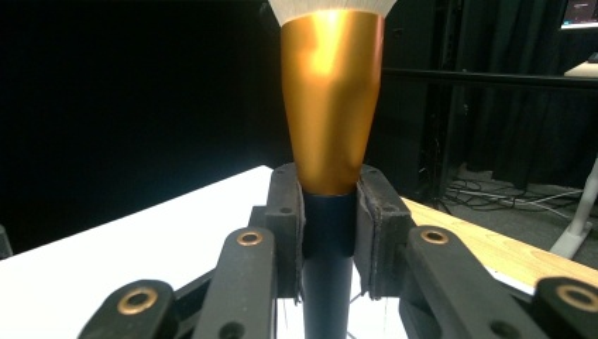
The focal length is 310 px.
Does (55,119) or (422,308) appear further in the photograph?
(55,119)

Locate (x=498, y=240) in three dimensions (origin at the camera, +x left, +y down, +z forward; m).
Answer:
(-0.248, 0.089, 0.377)

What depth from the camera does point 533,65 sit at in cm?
157.9

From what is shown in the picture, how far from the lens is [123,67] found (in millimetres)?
938

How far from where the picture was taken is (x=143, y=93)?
1.00 meters

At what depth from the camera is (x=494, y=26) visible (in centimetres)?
158.2

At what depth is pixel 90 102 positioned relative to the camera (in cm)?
90.1

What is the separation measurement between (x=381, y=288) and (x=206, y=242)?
333 mm

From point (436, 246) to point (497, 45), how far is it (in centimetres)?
197.2

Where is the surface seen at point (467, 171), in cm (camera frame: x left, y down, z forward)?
(-114.2, 1.6, 206.1)

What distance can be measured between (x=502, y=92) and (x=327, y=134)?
6.712 ft

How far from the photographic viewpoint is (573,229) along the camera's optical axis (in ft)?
4.40

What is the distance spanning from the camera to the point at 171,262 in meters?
0.35

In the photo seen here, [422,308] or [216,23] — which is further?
[216,23]

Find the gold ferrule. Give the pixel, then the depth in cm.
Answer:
(329, 106), 7.6 cm

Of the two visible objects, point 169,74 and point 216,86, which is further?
point 216,86

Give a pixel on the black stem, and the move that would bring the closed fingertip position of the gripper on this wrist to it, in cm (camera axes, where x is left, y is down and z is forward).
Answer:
[326,239], offset (0.1, 1.4, -2.3)

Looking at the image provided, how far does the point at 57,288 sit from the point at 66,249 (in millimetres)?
72

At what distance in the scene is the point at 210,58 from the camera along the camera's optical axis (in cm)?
114.3
